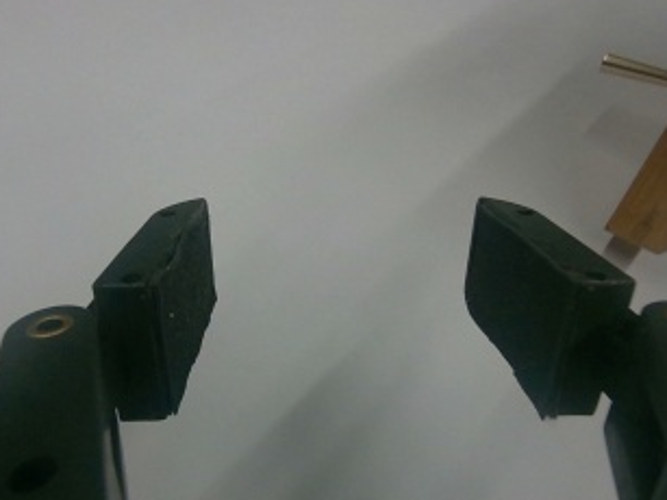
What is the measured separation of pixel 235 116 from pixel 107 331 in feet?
0.589

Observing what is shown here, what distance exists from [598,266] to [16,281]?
18.0 centimetres

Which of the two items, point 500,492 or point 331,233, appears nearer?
point 500,492

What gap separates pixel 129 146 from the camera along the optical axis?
214mm

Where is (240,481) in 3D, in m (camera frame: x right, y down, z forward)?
(-0.026, 0.065, 0.129)

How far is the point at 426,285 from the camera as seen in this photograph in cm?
17.8

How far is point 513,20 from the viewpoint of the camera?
322 mm

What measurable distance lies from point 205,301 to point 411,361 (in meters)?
0.084

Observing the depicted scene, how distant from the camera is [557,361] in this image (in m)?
0.080

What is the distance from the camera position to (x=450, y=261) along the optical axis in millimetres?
186

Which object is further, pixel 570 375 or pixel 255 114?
pixel 255 114

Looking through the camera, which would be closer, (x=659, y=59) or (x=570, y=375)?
(x=570, y=375)

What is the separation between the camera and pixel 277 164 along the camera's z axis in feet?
0.698

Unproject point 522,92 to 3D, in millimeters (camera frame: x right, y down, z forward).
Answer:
(105, -88, 267)

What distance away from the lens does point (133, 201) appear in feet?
0.632

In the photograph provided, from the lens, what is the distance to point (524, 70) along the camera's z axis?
28.3 cm

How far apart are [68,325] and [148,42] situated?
253 mm
